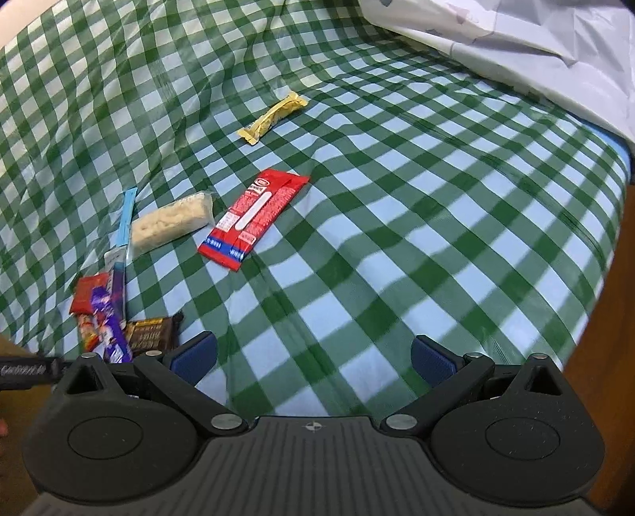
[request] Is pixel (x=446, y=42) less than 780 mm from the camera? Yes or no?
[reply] yes
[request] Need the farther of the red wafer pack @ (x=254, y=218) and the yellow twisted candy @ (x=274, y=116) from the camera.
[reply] the yellow twisted candy
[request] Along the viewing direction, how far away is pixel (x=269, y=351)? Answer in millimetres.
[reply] about 221 mm
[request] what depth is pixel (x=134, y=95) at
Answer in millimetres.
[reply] about 368 mm
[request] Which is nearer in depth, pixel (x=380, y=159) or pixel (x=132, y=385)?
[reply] pixel (x=132, y=385)
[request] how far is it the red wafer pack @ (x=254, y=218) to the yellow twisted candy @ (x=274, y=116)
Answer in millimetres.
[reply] about 204 mm
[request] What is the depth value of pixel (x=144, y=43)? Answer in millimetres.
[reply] about 335 mm
